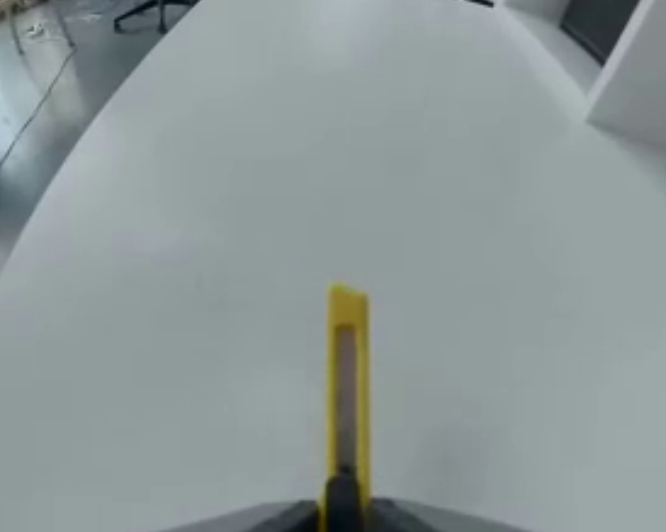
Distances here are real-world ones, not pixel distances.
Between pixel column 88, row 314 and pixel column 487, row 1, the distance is 112.2 cm.
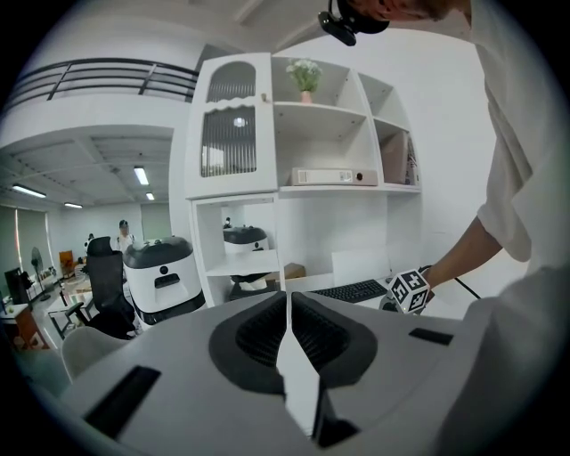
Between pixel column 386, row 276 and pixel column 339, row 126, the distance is 86.9 cm.
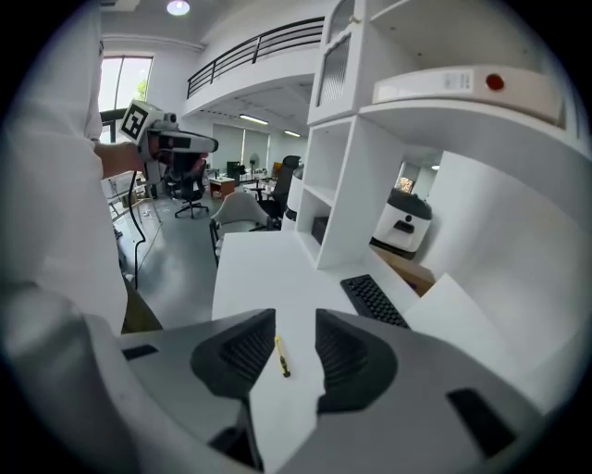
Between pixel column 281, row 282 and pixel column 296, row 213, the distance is 90.7 cm.
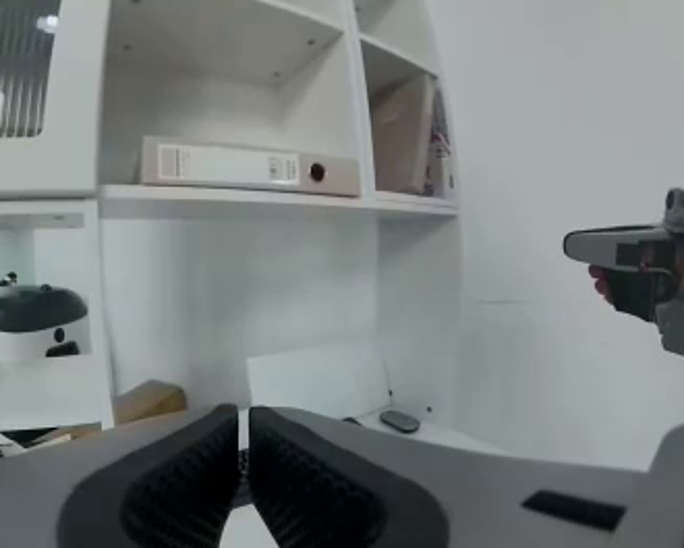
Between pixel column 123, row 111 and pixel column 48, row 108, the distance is 29.2 cm.
